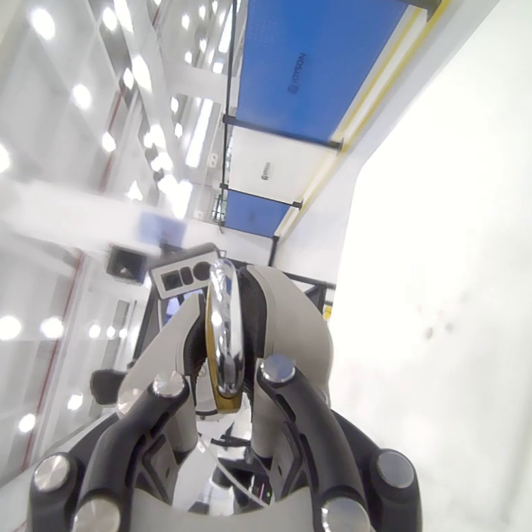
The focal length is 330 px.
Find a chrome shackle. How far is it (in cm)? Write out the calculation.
Pixel: (223, 338)
Opposite edges: (205, 336), (243, 334)
Apparent size = sqrt((243 - 205)**2 + (336 - 334)**2) = 38 px
Real size ~ 1.2 cm
Depth = focal length * real size / apparent size = 330 * 1.2 / 38 = 10.4 cm
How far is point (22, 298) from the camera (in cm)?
351.3
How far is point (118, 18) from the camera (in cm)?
337.4
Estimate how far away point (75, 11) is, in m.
2.985
